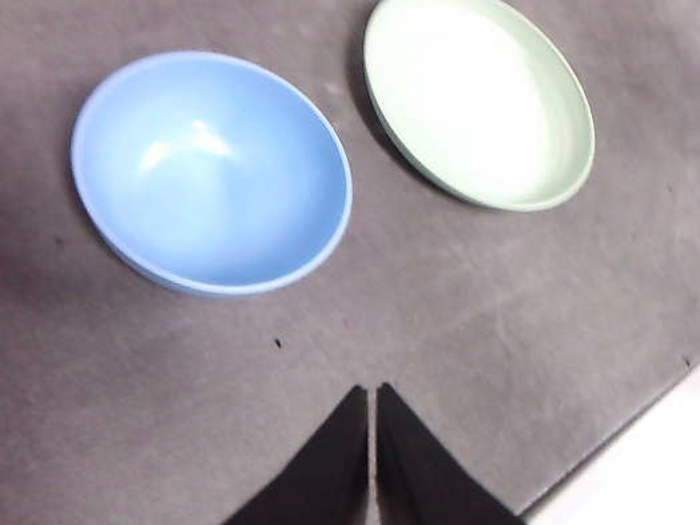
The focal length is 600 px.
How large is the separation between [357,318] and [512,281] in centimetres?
12.5

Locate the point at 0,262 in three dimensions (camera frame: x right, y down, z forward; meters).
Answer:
(-0.169, 0.000, 0.302)

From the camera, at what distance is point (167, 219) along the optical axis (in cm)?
33.4

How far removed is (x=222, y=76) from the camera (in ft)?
1.109

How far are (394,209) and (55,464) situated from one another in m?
0.241

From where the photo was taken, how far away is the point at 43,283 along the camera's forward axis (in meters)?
0.306

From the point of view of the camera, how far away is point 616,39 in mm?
589

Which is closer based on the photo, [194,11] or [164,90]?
[164,90]

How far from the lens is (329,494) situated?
82 mm

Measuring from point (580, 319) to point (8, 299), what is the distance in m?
0.355

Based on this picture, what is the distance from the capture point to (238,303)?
34.1cm

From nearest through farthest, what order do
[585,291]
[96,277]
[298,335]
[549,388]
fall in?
1. [96,277]
2. [298,335]
3. [549,388]
4. [585,291]

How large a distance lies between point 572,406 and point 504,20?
0.314 m

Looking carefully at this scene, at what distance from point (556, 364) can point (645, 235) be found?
6.42 inches

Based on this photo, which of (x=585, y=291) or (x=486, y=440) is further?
(x=585, y=291)

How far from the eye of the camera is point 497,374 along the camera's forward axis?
1.269ft

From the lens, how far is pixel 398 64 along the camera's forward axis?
1.477 ft

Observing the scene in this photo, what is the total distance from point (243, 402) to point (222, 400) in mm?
11

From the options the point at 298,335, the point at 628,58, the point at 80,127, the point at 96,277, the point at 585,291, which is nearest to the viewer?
the point at 80,127

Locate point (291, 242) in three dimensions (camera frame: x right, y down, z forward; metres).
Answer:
(-0.032, -0.011, 0.335)

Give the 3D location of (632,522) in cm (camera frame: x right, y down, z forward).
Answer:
(18.0, 16.6, 38.3)

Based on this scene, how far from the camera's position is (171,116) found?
342 millimetres
